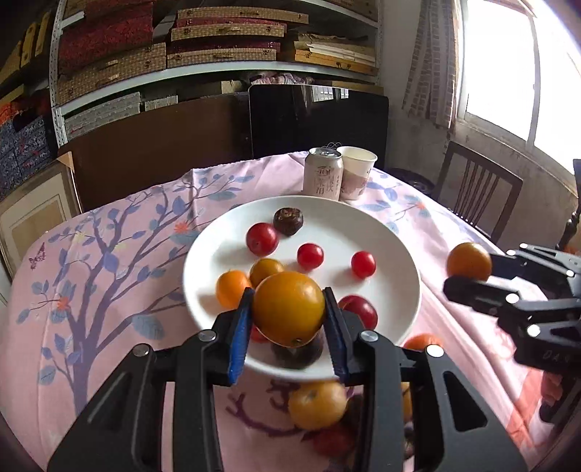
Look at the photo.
With y growing downward, would a filter keeping objects whose y is greater than the y of the orange at x=317, y=405 keep the small red tomato at x=261, y=236?

no

If the only one of the orange at x=317, y=405 and the small red tomato at x=261, y=236 left unmoved is the one nearest the lens, is the orange at x=317, y=405 left unmoved?

yes

